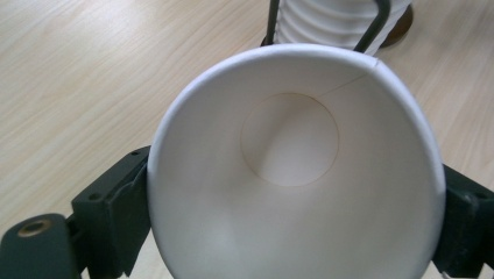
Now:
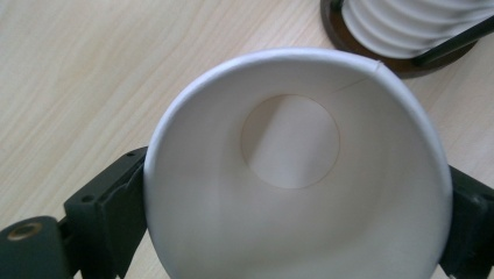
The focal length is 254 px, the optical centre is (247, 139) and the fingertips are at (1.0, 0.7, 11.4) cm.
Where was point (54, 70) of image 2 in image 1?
[40, 89]
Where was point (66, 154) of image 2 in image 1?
[33, 156]
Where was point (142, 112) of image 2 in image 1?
[110, 126]
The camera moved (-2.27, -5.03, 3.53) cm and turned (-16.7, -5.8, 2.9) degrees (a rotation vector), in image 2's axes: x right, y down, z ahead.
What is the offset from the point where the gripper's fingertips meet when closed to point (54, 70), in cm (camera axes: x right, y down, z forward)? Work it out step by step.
Same point in image 1: (40, 89)
Lens distortion: small
With the camera's turn undone = (40, 89) rotated by (16.7, 5.8, -2.9) degrees = (59, 23)
Parallax in y = 23 − 70 = -47 px
Pixels from centre = 23 − 139 = -116 px
Depth = (focal length × move down − pixels from centre × move ahead) ÷ parallax = (254 × (-5.03) − (-116) × 3.53) ÷ (-47) = (-1277.62 − (-409.48)) ÷ (-47) = -868.14 ÷ (-47) = 18.5 cm
Right of the camera ≈ -14.2 cm
Down from the camera ≈ -5.1 cm
From the fingertips = (right, down, depth) − fingertips = (-14.2, -5.1, 18.5) − (1.0, 0.7, 11.4) = (-15.2, -5.8, 7.1) cm
Between the fingers? no
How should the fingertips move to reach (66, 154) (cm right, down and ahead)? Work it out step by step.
Same point in image 1: (33, 156)
Lens distortion: small
With the camera's turn undone = (33, 156) rotated by (16.7, 5.8, -2.9) degrees = (70, 92)
Parallax in y = 92 − 154 = -62 px
Pixels from centre = 92 − 139 = -47 px
Depth = (focal length × move down − pixels from centre × move ahead) ÷ parallax = (254 × (-5.03) − (-47) × 3.53) ÷ (-62) = (-1277.62 − (-165.91)) ÷ (-62) = -1111.71 ÷ (-62) = 17.9 cm
Right of the camera ≈ -12.9 cm
Down from the camera ≈ 1.0 cm
From the fingertips = (right, down, depth) − fingertips = (-12.9, 1.0, 17.9) − (1.0, 0.7, 11.4) = (-13.9, 0.3, 6.5) cm
Between the fingers? no
